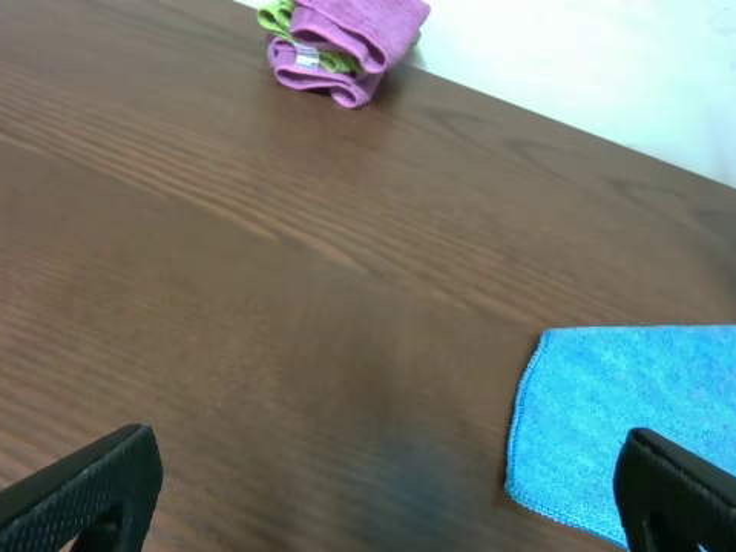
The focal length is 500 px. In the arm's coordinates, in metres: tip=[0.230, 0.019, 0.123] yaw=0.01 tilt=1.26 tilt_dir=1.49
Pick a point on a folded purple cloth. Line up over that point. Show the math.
Folded purple cloth: at (348, 45)
Where the gripper would land: below the picture
Error right in the picture: about -0.013 m
Error up in the picture: about 0.385 m
Picture right, in the arm's axes = (cos(yaw), sin(yaw)) = (cos(0.01), sin(0.01)) = (1.000, 0.010)
Picture up, in the arm's axes = (-sin(yaw), cos(yaw)) = (-0.010, 1.000)
Move = error right * picture right + error up * picture up = -0.013 * (1.000, 0.010) + 0.385 * (-0.010, 1.000) = (-0.017, 0.385) m
New position = tip + move = (0.230, 0.019) + (-0.017, 0.385) = (0.213, 0.404) m
Length of the move = sqrt((-0.017)^2 + 0.385^2) = 0.385 m
Lined up before moving (within 0.02 m)? 0.385 >= 0.02, so no
